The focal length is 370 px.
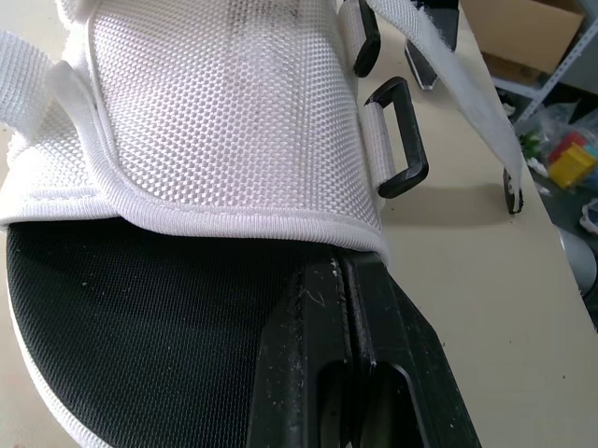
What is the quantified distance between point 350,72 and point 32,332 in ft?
0.359

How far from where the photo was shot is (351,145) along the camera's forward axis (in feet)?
0.312

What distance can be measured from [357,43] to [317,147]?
0.049m

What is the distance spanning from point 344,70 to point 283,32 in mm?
21

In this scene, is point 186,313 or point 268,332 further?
point 186,313

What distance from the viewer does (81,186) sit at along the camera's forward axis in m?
0.085

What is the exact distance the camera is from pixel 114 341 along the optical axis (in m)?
0.088

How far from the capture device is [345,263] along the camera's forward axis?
75 millimetres

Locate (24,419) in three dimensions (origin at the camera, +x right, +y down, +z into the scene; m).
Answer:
(-0.059, 0.043, 0.080)

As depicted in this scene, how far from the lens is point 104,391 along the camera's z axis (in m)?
0.081

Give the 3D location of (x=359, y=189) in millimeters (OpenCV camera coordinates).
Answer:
(14, -8, 89)

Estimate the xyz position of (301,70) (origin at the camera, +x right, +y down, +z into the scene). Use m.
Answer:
(0.001, -0.038, 0.094)

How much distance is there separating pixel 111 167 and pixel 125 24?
0.045 meters

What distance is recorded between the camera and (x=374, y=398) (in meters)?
0.058

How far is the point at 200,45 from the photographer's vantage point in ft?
0.310

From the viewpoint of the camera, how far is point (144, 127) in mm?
87

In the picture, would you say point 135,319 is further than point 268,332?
Yes

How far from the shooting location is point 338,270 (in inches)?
2.93
